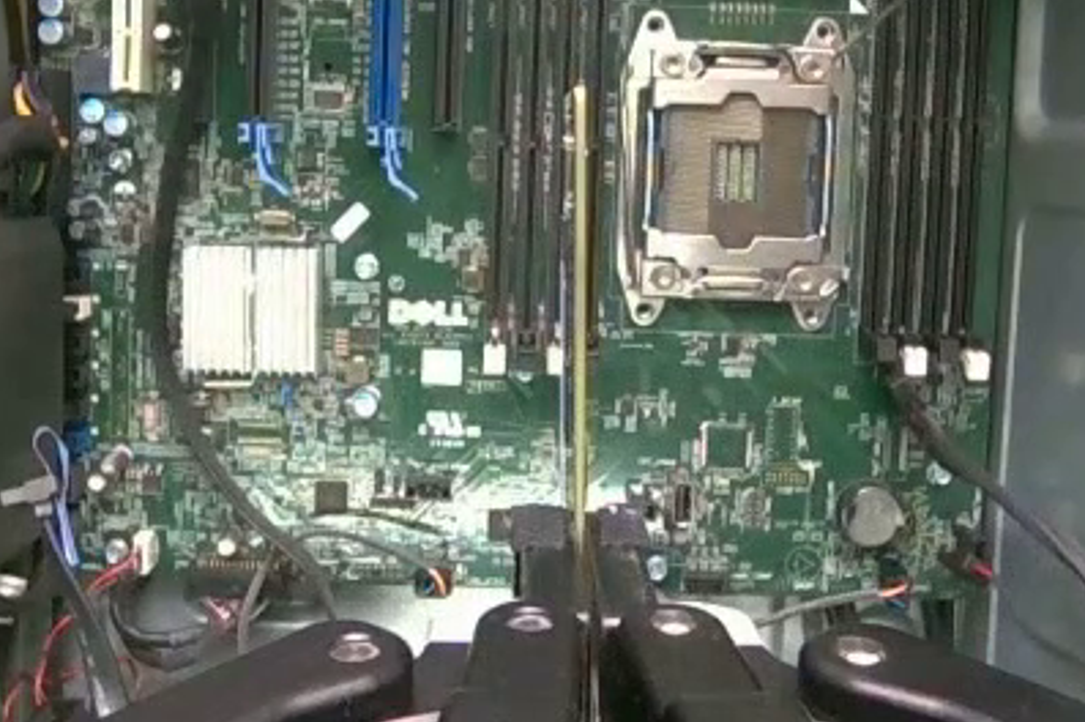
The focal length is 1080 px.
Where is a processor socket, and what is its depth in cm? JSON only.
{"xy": [733, 127], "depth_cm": 35.7}
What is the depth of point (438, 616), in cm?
36.9
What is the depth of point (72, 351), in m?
0.356
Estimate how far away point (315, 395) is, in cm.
36.4
